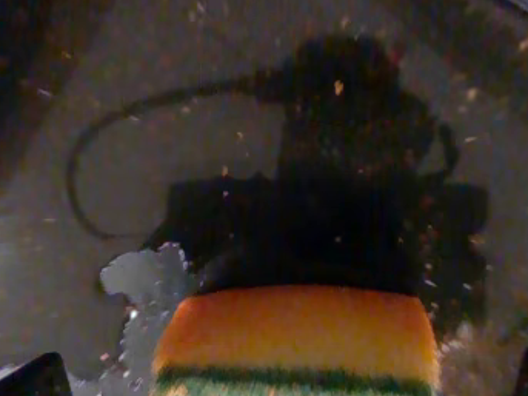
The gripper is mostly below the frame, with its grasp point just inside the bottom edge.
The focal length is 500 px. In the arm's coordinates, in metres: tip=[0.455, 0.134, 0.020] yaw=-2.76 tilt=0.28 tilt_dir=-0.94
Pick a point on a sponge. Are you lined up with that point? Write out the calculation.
Sponge: pixel (297, 367)
Going straight down, the gripper lands at: (291, 377)
Gap right in the image ≈ 0.001 m
Gap up in the image ≈ 0.002 m
Image right, in the arm's axes = (cos(yaw), sin(yaw)) = (cos(-2.76), sin(-2.76)) = (-0.928, -0.372)
Image up, in the arm's axes = (-sin(yaw), cos(yaw)) = (0.372, -0.928)
Move = gap right × image right + gap up × image up = 0.001 × (-0.928, -0.372) + 0.002 × (0.372, -0.928) = (0.000, -0.002) m
New position = tip + move = (0.455, 0.134) + (0.000, -0.002) = (0.455, 0.132) m
Distance to move = √(0.000² + (-0.002)²) = 0.002 m
Lined up (within 0.02 m)? 0.002 < 0.02, so yes
